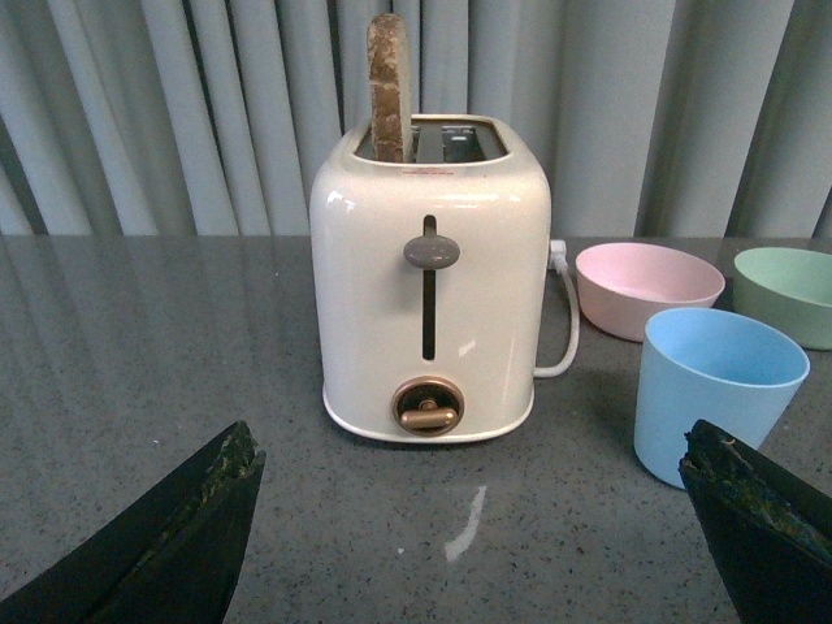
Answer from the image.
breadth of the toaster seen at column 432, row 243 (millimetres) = 116
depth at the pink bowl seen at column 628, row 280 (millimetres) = 489
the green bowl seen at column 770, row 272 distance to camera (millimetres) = 480
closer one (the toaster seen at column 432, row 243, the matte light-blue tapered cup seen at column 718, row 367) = toaster
